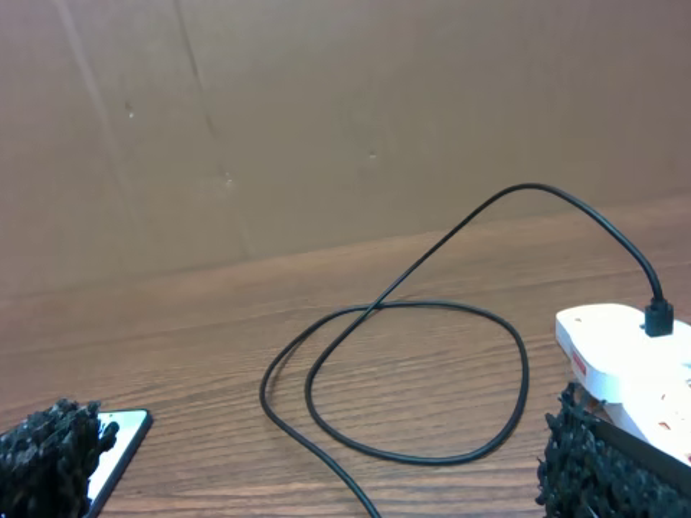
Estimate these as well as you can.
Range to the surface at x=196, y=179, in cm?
approx. 62 cm
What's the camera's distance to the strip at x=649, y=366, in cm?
approx. 28 cm
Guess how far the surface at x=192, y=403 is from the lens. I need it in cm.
approx. 40 cm
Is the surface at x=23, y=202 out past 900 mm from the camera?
no
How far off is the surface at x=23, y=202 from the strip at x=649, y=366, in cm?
approx. 75 cm
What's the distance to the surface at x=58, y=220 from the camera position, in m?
approx. 0.65 m
